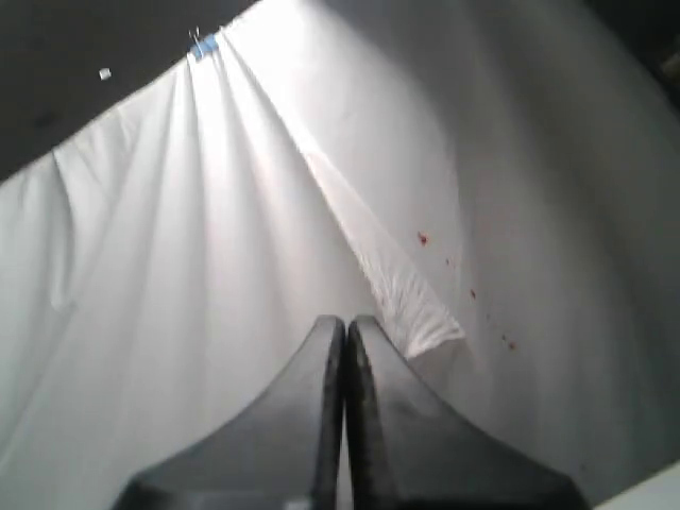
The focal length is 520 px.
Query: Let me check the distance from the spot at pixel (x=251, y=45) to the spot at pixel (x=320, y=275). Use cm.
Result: 40.2
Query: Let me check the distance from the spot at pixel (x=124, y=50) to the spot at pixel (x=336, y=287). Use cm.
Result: 52.5
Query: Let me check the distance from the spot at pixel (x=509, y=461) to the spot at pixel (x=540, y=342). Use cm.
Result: 91.6
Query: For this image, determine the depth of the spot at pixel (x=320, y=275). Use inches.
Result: 33.8
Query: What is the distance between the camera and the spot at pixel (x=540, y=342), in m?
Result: 0.903
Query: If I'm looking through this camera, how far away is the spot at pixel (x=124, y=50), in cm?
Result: 87.4
